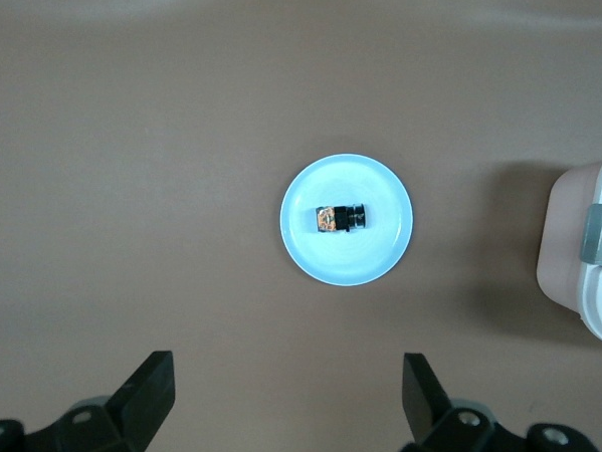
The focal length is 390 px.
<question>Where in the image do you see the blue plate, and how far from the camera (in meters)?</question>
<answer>(340,262), 0.565 meters</answer>
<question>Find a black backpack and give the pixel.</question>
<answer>I'd need a view that shows the black backpack, and this one doesn't.</answer>
